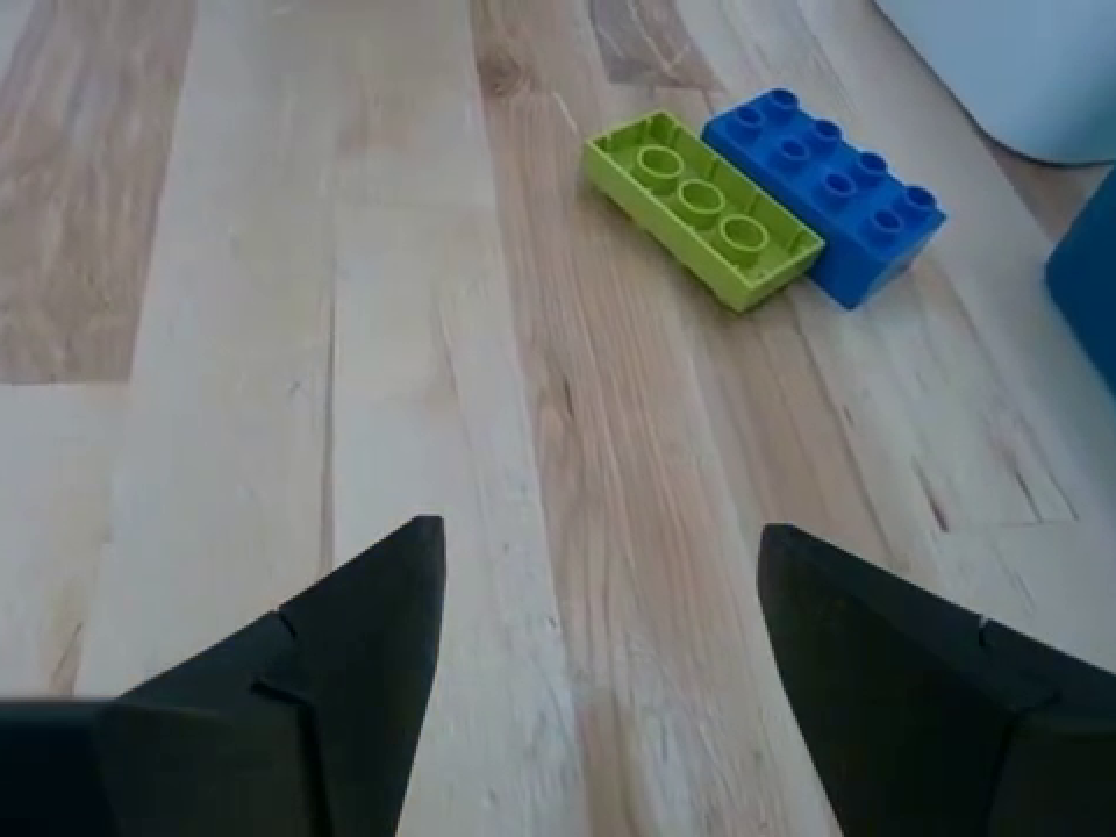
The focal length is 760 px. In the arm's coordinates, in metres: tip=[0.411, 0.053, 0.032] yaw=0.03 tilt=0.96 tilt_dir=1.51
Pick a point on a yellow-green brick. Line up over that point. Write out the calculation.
Yellow-green brick: pixel (731, 233)
Where the gripper would land: (557, 648)
Gap right in the picture ≈ 0.047 m
Gap up in the picture ≈ 0.111 m
Picture right, in the arm's axes = (cos(yaw), sin(yaw)) = (cos(0.03), sin(0.03)) = (1.000, 0.030)
Picture up, in the arm's axes = (-sin(yaw), cos(yaw)) = (-0.030, 1.000)
Move = gap right · picture right + gap up · picture up = 0.047 · (1.000, 0.030) + 0.111 · (-0.030, 1.000) = (0.044, 0.112) m
New position = tip + move = (0.411, 0.053) + (0.044, 0.112) = (0.455, 0.165) m
Length of the move = √(0.044² + 0.112²) = 0.120 m
Lined up before moving (within 0.02 m)? 0.120 ≥ 0.02, so no
